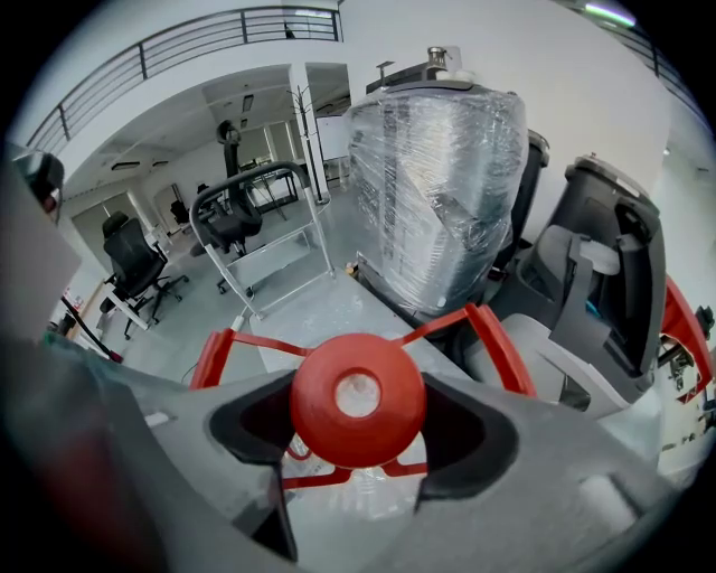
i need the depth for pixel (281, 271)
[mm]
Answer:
The camera is 1443mm from pixel (281, 271).
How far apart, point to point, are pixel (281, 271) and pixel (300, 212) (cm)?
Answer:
Around 140.5cm.
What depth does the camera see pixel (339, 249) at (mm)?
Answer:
Somewhere near 1592mm.
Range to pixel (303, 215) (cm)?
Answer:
Its depth is about 226.0cm.
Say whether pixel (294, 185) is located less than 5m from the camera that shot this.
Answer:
yes
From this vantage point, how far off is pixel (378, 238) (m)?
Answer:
About 0.741m from the camera.
